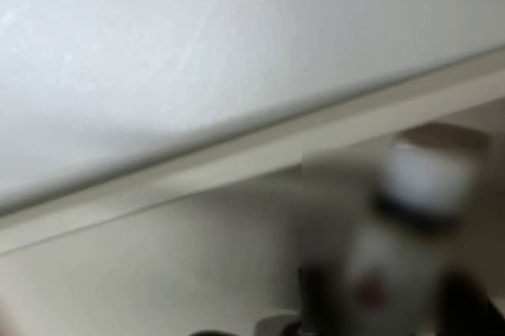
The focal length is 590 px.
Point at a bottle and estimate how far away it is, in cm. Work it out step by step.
Pixel: (400, 252)
Endpoints: (356, 232), (444, 269)
Size in pixels = sqrt((444 - 356)^2 + (269 - 232)^2) = 95 px
Physical size ≈ 2.2 cm
Depth = focal length * physical size / size in pixels = 590 * 2.2 / 95 = 13.7 cm
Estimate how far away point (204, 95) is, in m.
0.150
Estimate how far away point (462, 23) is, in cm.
14.5
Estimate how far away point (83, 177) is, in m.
0.158
